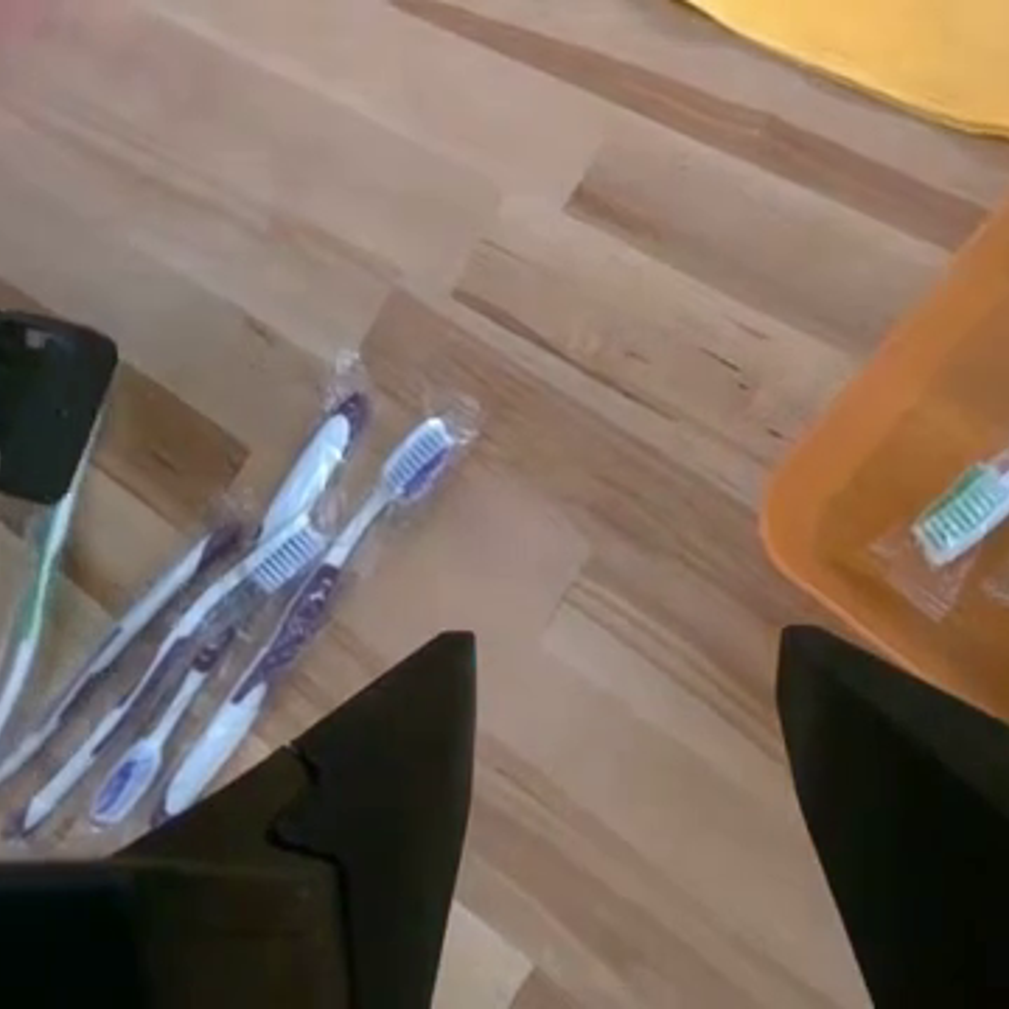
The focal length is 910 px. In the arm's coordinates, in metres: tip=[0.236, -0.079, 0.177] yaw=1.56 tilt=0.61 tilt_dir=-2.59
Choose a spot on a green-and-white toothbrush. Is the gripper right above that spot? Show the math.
Green-and-white toothbrush: at (976, 503)
Where the gripper would land: (797, 647)
Offset right in the picture ≈ 0.053 m
Offset up in the picture ≈ 0.043 m
Picture right, in the arm's axes = (cos(yaw), sin(yaw)) = (cos(1.56), sin(1.56)) = (0.011, 1.000)
Picture up, in the arm's axes = (-sin(yaw), cos(yaw)) = (-1.000, 0.011)
Move = offset right · picture right + offset up · picture up = 0.053 · (0.011, 1.000) + 0.043 · (-1.000, 0.011) = (-0.042, 0.053) m
Goal = tip + move = (0.236, -0.079) + (-0.042, 0.053) = (0.194, -0.026) m
Length of the move = √((-0.042)² + 0.053²) = 0.068 m
Lined up (within 0.02 m)? 0.068 ≥ 0.02, so no
